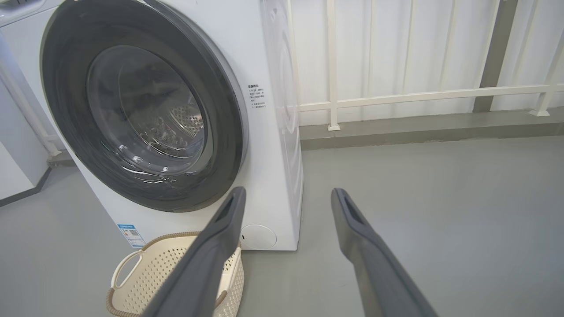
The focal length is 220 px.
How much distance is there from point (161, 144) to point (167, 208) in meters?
0.176

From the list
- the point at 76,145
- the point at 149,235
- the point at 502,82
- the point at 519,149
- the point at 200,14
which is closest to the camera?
the point at 200,14

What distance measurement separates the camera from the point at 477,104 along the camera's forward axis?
1.197 meters

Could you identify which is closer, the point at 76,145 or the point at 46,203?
the point at 76,145

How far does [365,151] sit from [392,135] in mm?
176

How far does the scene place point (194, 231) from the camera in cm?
57.8

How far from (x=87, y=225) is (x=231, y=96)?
3.275ft

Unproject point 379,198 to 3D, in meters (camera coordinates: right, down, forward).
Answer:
(0.363, 0.156, 0.804)

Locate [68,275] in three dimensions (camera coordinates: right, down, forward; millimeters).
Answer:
(-701, 391, 676)

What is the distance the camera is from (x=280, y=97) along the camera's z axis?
0.489 m

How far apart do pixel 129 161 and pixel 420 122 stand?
4.506ft

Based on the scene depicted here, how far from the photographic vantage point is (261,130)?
454 mm

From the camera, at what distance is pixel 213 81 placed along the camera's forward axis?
378 mm

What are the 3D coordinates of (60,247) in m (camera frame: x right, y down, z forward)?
(-0.861, 0.355, 0.803)

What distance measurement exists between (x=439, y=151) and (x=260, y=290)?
1.038 meters

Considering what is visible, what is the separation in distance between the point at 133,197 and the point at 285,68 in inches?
20.15

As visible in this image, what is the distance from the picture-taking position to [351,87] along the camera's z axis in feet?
3.894

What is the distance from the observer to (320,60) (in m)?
1.099

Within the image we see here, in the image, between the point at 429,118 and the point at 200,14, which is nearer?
the point at 200,14

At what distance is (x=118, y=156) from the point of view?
0.535 m

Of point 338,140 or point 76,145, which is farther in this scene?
point 338,140

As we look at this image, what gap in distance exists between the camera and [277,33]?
1.565 feet

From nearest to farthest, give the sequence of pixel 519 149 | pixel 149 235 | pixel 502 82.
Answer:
pixel 149 235 < pixel 519 149 < pixel 502 82
